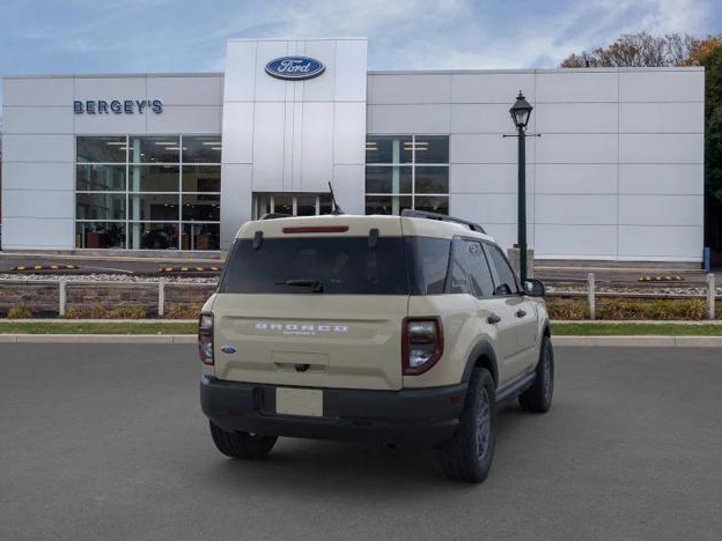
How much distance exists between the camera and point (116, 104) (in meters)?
31.2

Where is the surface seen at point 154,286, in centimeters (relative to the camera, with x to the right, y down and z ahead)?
(-473, 36, 1642)

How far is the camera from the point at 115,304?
53.7 feet

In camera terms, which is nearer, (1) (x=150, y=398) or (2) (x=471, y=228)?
(2) (x=471, y=228)

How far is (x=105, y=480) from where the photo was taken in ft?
16.4

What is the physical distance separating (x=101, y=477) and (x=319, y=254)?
7.28ft

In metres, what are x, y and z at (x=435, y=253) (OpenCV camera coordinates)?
(0.51, -0.11, 4.88)

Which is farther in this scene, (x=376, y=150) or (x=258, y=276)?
(x=376, y=150)

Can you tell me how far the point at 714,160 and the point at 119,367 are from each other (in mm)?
33918

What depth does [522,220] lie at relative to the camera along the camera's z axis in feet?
47.7

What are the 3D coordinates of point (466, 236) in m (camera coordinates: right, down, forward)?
(0.83, -0.27, 5.60)

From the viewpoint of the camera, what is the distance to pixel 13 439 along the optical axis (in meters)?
6.12

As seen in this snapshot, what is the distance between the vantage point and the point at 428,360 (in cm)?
443

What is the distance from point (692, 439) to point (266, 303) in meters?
3.91

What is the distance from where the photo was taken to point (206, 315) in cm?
492

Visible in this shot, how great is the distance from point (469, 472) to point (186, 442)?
2523mm

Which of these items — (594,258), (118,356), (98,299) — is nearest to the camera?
(118,356)

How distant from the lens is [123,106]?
1227 inches

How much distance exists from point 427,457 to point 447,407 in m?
1.28

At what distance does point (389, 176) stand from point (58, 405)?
23783 mm

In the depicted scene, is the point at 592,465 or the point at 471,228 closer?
the point at 592,465

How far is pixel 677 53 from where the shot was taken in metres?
47.3

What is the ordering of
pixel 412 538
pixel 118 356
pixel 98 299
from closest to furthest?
pixel 412 538 < pixel 118 356 < pixel 98 299
